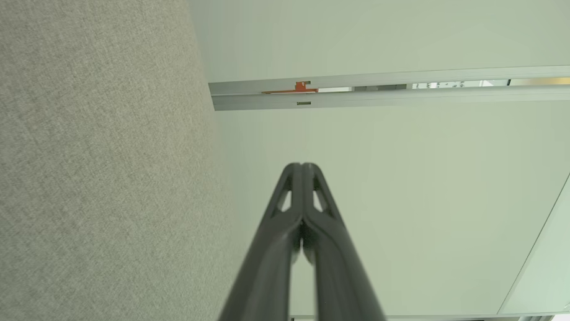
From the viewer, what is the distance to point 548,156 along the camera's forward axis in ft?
2.61

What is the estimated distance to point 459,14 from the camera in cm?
61.5

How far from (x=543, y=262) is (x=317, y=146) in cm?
95.6

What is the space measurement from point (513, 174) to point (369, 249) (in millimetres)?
493

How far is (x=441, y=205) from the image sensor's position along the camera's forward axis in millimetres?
909

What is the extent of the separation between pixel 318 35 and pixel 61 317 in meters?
0.65

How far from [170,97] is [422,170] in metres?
0.75

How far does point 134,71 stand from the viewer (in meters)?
0.24

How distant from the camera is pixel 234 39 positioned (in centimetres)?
68.4

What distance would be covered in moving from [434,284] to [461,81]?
0.79 meters

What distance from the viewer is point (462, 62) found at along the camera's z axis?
66.9 cm

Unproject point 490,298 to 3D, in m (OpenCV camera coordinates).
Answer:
(0.805, 0.540, 1.142)

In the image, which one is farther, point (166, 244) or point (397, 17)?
point (397, 17)

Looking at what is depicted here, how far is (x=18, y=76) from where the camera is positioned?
0.489ft

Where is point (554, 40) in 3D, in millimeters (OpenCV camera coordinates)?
(599, -266, 627)

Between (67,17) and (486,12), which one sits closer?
(67,17)

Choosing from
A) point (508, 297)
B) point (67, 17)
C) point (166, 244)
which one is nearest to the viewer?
point (67, 17)

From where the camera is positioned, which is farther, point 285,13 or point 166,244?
point 285,13

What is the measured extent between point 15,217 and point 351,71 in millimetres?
668

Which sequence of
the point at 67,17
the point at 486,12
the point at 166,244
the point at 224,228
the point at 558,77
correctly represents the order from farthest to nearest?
the point at 558,77
the point at 486,12
the point at 224,228
the point at 166,244
the point at 67,17

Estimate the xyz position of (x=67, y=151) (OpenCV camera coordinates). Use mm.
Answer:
(-128, -6, 178)

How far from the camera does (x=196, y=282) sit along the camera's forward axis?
34.0 centimetres

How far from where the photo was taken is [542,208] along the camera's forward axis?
89.3 cm
